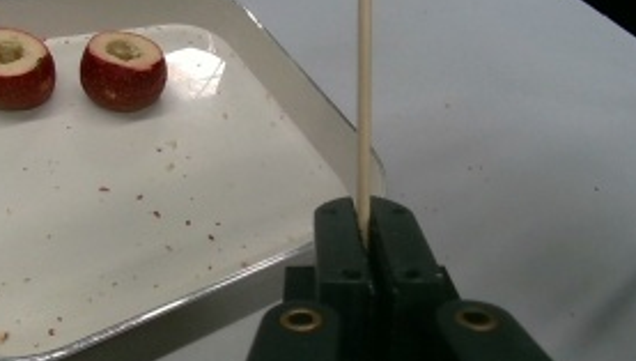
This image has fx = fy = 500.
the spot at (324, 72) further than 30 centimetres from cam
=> No.
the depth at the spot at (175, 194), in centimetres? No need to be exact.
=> Around 17 centimetres.
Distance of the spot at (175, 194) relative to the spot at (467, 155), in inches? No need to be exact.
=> Around 5 inches.
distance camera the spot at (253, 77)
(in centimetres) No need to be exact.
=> Around 23 centimetres.
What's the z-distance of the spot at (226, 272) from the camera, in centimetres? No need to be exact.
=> Around 16 centimetres.
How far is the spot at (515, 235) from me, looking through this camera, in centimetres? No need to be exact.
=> Around 21 centimetres.
